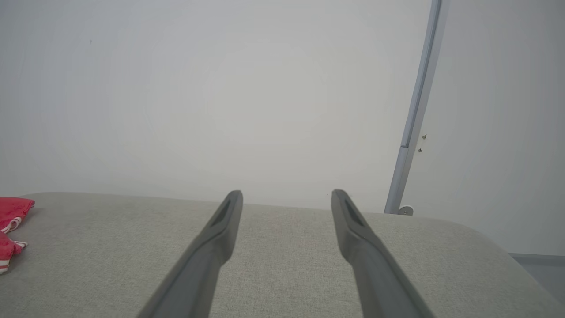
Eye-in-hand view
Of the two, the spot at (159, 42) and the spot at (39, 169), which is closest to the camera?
spot at (159, 42)
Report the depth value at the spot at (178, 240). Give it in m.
0.336
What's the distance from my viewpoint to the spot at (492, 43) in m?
0.468
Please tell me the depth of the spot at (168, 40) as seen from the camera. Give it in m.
0.474
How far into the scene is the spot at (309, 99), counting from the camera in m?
0.513
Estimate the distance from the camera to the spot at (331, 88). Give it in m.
0.505
